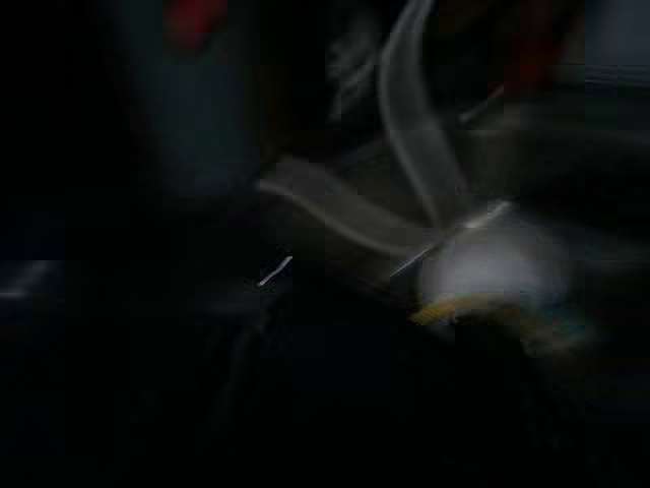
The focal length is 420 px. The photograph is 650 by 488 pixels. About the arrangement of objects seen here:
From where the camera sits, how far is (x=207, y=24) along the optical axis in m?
0.325

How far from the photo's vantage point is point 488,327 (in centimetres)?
9.0

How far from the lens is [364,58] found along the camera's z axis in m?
0.559

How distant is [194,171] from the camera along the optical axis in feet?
1.272

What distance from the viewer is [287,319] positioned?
7.79 inches

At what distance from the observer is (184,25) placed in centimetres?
32.0

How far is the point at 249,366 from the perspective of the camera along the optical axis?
87 mm

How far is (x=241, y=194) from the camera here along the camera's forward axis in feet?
1.372

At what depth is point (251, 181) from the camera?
426 mm
